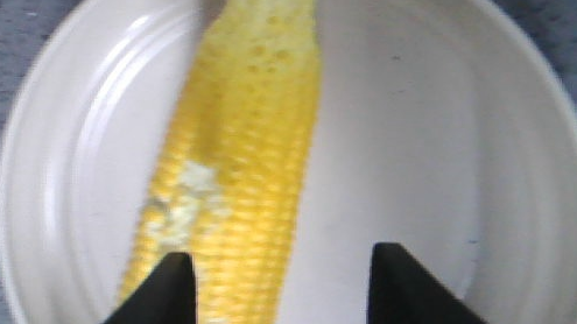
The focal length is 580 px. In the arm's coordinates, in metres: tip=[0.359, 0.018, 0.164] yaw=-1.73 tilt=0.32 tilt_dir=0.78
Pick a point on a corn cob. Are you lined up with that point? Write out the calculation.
Corn cob: pixel (240, 176)
Spot straight below the gripper: (335, 184)
Gap right in the image ≈ -0.022 m
Gap up in the image ≈ 0.009 m
Image right, in the arm's axes = (cos(yaw), sin(yaw)) = (cos(-1.73), sin(-1.73)) = (-0.159, -0.987)
Image up, in the arm's axes = (-sin(yaw), cos(yaw)) = (0.987, -0.159)
Move = gap right × image right + gap up × image up = -0.022 × (-0.159, -0.987) + 0.009 × (0.987, -0.159) = (0.012, 0.020) m
Target = tip + move = (0.359, 0.018) + (0.012, 0.020) = (0.371, 0.038) m
Distance to move = √(0.012² + 0.020²) = 0.023 m
Lined up (within 0.02 m)? 0.023 ≥ 0.02, so no
